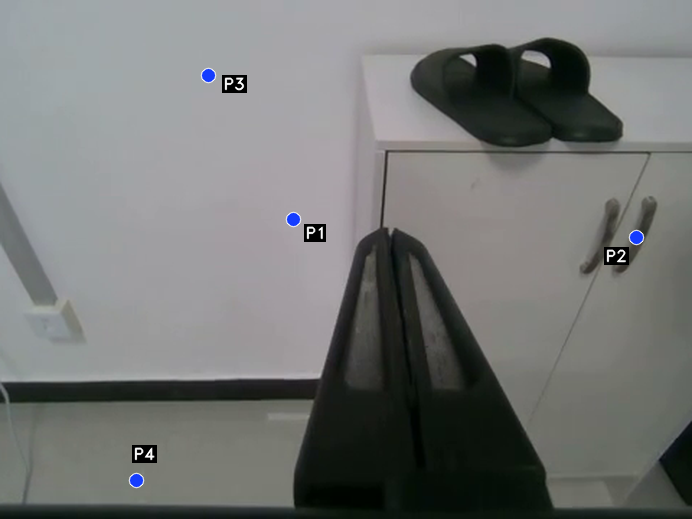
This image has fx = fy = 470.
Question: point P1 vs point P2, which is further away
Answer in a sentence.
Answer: That's point P1.

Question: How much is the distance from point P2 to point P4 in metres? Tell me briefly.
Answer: Close to 0.954 m.

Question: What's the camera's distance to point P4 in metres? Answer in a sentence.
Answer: That's 0.912 m.

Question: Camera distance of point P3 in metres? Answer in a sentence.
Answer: I'd say 0.638 m.

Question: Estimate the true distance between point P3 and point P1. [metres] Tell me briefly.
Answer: Estimated: 0.249 m.

